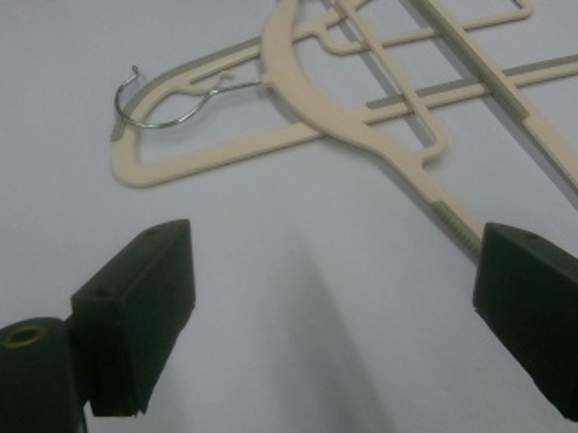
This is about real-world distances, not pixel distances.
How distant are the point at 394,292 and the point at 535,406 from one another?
0.223 ft

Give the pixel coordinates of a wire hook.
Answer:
(147, 125)

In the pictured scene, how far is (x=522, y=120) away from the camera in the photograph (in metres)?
0.219

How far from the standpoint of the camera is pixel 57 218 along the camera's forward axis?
181mm

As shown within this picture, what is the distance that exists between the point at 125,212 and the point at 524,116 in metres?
0.218

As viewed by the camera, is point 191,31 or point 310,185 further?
point 191,31

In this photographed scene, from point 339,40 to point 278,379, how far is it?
0.200 metres

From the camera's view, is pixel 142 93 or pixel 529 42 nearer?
pixel 142 93

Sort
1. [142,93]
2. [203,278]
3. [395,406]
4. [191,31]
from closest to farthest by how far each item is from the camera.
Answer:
1. [395,406]
2. [203,278]
3. [142,93]
4. [191,31]

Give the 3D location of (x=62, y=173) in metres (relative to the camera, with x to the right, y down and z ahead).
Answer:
(-0.109, -0.021, 0.192)

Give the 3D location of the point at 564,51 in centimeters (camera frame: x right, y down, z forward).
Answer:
(17.9, -10.7, 25.0)

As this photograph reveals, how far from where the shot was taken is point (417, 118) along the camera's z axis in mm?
217

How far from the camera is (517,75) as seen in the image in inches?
9.31

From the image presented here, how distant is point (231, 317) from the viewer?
0.162 m

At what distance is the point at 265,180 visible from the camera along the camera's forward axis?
194mm

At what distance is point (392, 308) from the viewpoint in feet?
0.546

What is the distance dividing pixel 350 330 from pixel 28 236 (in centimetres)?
14.7

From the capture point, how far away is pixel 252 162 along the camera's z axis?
199 mm
